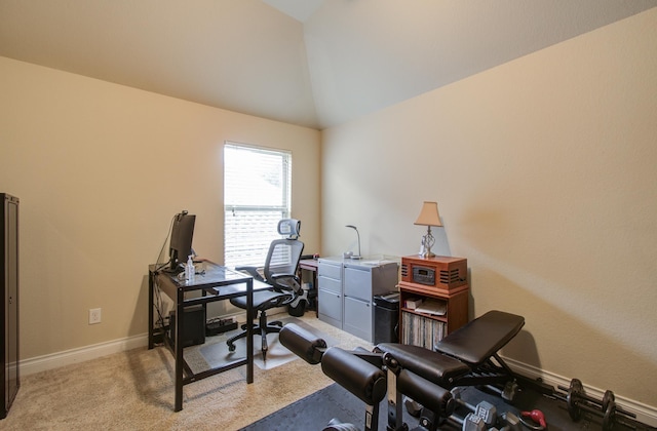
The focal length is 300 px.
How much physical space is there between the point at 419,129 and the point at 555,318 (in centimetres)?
194

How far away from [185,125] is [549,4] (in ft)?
10.3

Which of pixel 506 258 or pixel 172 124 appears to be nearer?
pixel 506 258

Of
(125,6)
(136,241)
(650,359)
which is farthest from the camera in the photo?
(136,241)

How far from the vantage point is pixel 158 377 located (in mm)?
2320

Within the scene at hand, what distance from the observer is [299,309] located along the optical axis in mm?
3594

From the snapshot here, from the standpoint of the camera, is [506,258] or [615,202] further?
[506,258]

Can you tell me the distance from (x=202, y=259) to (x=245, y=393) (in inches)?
60.2

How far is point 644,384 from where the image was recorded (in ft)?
5.98

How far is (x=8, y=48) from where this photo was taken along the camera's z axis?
2248 mm

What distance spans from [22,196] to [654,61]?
4416mm

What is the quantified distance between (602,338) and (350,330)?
1.98m

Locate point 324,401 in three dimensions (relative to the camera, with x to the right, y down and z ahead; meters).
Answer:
(-0.02, 1.25, 2.03)

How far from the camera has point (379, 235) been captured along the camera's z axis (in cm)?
341

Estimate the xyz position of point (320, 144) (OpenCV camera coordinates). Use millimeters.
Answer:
(-108, -1002, 4230)

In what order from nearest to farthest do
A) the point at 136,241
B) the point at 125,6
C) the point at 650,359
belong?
the point at 650,359
the point at 125,6
the point at 136,241

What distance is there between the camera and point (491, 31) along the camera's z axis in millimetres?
2215

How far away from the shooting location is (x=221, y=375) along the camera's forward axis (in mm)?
2352

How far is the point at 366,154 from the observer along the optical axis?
3549 millimetres

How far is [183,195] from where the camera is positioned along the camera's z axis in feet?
10.1

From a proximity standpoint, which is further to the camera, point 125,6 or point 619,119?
point 125,6

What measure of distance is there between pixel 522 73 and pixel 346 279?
7.67ft

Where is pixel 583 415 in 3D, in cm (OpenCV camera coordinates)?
(157, 123, 185)
